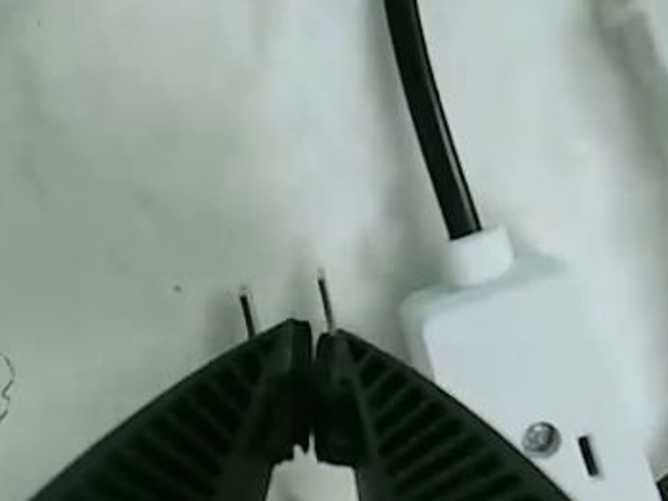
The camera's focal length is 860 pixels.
- Estimate depth: the socket located at (511, 350).
Options: 13 cm | 23 cm
- 13 cm
- Estimate depth: the surface at (594, 190).
Options: 15 cm | 8 cm | 28 cm
- 15 cm
- Estimate depth: the surface at (526, 71).
Options: 15 cm | 8 cm
- 15 cm
